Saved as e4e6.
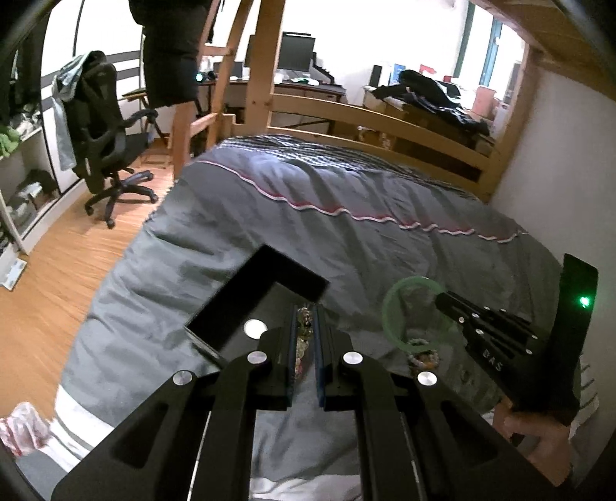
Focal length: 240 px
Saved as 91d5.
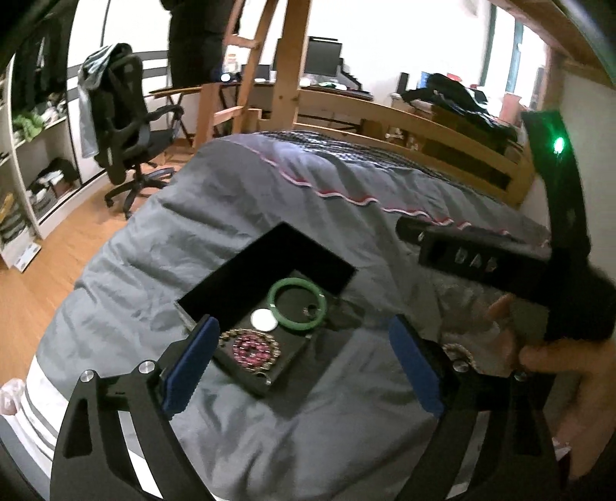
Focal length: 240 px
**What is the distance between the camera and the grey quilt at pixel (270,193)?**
about 39.4 cm

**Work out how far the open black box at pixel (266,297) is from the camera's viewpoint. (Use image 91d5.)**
about 30.1 cm

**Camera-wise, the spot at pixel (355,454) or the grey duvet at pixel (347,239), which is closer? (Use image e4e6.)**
the spot at pixel (355,454)

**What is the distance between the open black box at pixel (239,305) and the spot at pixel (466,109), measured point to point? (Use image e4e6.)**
about 162.3 cm

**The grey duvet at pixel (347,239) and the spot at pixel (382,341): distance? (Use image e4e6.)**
about 21.3 cm

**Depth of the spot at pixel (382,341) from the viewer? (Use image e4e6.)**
about 34.3 cm

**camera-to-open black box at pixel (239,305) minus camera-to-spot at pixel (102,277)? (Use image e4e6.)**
about -53.7 cm

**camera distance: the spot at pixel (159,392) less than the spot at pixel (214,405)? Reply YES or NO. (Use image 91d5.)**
YES

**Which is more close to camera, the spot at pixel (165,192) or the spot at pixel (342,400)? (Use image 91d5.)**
the spot at pixel (342,400)

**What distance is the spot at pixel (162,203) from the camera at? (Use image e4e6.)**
about 34.1 cm

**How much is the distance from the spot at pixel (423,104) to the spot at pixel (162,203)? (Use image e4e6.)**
about 101.6 cm

